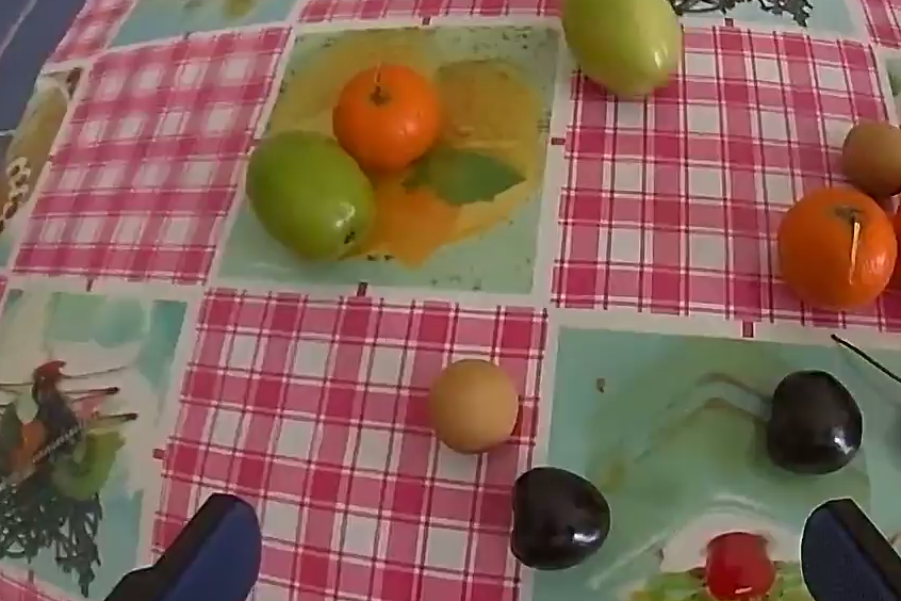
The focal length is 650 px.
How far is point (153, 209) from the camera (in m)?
0.23
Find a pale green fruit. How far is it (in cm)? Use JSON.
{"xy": [618, 21], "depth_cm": 20.7}
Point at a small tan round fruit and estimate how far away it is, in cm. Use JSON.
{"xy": [475, 402], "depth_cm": 17.2}
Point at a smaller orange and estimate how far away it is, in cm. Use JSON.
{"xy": [836, 247], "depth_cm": 16.7}
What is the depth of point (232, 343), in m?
0.21
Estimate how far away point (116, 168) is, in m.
0.24
